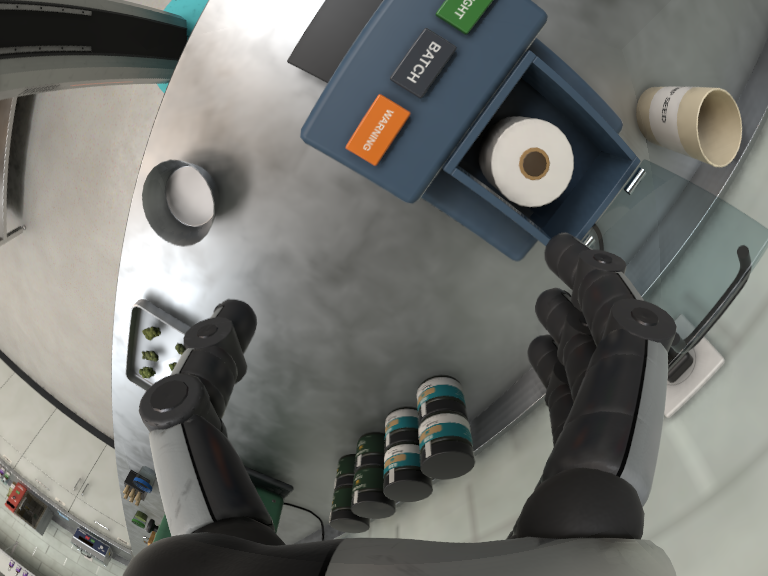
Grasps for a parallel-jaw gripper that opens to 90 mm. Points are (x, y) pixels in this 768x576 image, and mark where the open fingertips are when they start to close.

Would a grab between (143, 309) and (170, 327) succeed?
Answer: No

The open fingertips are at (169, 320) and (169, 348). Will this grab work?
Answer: No

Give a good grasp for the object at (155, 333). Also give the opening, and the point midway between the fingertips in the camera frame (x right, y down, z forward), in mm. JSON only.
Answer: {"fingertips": [[146, 318], [163, 338]], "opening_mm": 42, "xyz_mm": [-356, 63, 466]}

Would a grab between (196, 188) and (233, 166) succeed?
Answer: Yes

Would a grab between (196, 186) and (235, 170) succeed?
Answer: Yes

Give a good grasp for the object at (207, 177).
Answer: [[205, 185], [226, 173]]

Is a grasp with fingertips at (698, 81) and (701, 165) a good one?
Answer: Yes

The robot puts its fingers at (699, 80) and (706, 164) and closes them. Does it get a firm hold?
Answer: Yes

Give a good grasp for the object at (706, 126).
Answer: [[697, 165], [701, 82]]

